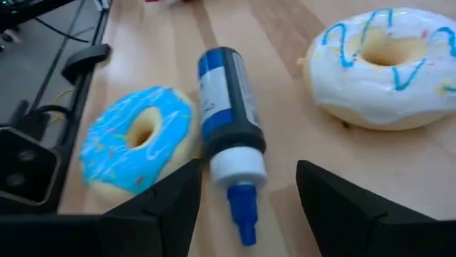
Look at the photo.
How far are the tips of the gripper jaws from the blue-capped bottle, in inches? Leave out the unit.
0.7
